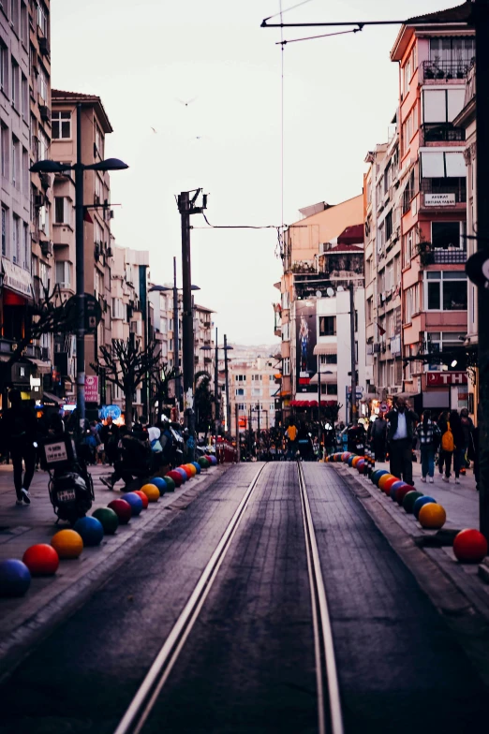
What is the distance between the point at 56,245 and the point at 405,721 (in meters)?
64.1

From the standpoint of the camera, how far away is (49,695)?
7.15 meters

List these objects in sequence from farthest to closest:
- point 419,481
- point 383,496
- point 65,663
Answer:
point 419,481, point 383,496, point 65,663

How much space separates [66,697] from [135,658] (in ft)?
3.80

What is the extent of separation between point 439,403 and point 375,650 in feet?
173

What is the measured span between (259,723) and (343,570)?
251 inches

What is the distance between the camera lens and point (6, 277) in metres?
38.7

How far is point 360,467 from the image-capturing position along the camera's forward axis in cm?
3200

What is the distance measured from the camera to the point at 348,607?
10328 millimetres

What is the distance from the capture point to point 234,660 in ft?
26.4

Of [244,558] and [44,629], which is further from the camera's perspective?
[244,558]

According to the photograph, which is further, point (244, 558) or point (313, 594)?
point (244, 558)

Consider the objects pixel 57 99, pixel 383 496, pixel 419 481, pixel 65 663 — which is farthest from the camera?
pixel 57 99

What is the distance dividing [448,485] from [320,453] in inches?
1289

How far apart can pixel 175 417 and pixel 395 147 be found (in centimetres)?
2568

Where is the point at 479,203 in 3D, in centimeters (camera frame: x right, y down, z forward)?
(250, -174, 1251)

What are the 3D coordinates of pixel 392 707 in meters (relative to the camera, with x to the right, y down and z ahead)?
(0.84, 1.95, 6.71)

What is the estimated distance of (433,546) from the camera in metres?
14.6

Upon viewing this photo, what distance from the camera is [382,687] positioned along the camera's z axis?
7195 millimetres

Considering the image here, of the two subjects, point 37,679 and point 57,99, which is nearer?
point 37,679

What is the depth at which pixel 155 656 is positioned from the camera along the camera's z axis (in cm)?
823

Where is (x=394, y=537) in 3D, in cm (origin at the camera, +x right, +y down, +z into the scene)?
(204, 232, 1595)

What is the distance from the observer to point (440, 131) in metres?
61.9
